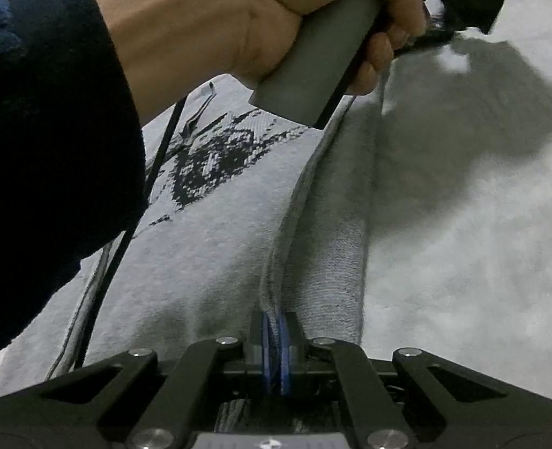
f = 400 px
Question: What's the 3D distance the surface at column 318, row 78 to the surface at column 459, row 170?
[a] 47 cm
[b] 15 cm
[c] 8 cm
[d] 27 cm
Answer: c

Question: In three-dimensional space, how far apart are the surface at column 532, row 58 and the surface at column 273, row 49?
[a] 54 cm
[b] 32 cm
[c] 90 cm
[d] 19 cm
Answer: d

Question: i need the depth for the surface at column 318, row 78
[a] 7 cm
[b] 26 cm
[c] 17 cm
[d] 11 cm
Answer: c

